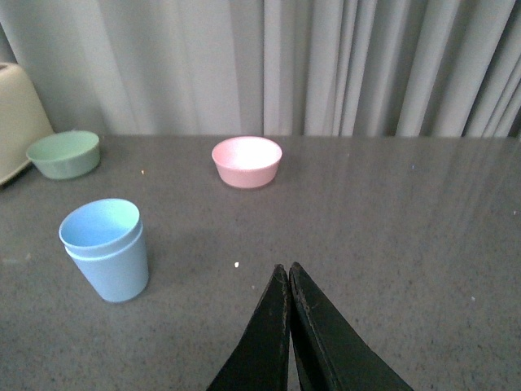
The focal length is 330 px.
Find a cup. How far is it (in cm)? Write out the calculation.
Position in the image: (102, 236)
Edge pixels: (89, 203), (133, 297)
Span in pixels = √((133 - 89)² + (297 - 203)²) = 104 px
Actual span ≈ 11.5 cm
Distance = focal length · actual span / span in pixels = 330 · 11.5 / 104 = 36.5 cm
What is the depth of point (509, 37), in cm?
58.9
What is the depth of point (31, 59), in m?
0.650
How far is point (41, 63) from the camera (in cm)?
65.7
